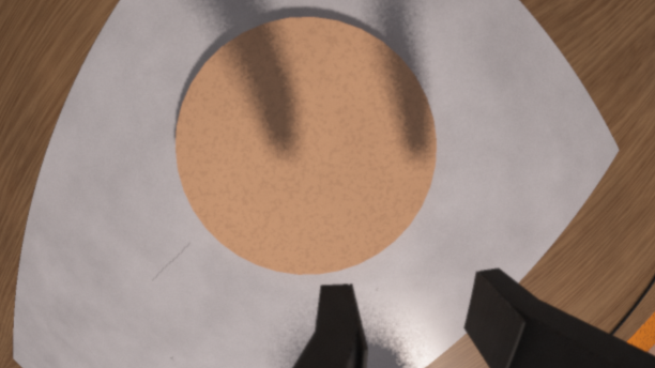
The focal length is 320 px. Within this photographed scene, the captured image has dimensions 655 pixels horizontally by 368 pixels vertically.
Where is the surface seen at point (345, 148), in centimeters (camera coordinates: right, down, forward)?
(0.7, -1.3, 11.8)

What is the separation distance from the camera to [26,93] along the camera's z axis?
11.0cm

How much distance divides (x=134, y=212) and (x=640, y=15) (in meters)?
0.293

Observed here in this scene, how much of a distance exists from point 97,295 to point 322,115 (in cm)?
15.7

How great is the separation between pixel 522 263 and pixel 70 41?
0.247 m

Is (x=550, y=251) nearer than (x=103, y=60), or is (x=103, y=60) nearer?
(x=103, y=60)

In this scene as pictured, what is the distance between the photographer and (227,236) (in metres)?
0.127

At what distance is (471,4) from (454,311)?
0.468 ft

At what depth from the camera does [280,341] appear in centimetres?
14.8

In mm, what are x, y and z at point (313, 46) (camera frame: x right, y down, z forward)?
(-5, -49, 108)

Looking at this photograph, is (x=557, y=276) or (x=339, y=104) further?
(x=557, y=276)

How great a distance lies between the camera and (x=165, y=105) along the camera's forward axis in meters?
0.116

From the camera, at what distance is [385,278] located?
0.139 metres

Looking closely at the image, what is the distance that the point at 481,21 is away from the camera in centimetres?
10.9

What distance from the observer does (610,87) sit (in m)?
0.116

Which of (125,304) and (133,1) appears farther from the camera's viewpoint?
(125,304)

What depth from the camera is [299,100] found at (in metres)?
0.113
